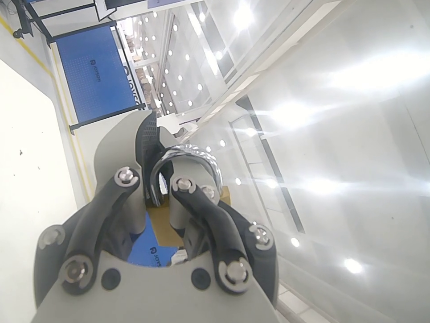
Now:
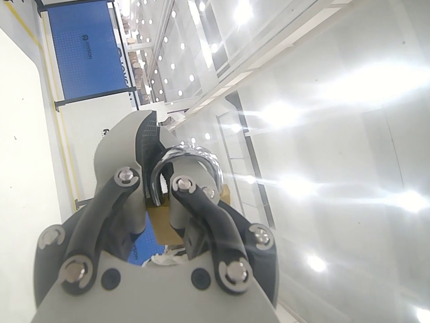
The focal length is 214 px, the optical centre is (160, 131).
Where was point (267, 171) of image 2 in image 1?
[289, 173]
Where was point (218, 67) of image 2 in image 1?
[225, 73]
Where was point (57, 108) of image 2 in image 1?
[72, 131]
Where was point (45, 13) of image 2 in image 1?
[54, 44]
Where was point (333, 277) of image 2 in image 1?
[372, 278]
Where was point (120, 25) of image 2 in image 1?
[124, 45]
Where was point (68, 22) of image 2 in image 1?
[76, 50]
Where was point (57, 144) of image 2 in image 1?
[75, 166]
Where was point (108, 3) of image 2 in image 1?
[111, 27]
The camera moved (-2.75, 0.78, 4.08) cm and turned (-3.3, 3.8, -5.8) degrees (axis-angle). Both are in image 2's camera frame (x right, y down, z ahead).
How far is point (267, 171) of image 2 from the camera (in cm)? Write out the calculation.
Match in image 1: (289, 173)
Lens distortion: small
With the camera's turn undone = (289, 173) rotated by (3.3, -3.8, 5.8) degrees = (265, 171)
Disparity in x = 265 - 267 = -2 px, too small to triangulate
Estimated depth ≈ 559.2 cm
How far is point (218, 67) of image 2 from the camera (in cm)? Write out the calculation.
Match in image 1: (225, 73)
Lens distortion: small
With the camera's turn undone = (225, 73) rotated by (3.3, -3.8, 5.8) degrees = (217, 67)
Disparity in x = 217 - 218 = -1 px, too small to triangulate
Estimated depth ≈ 612.2 cm
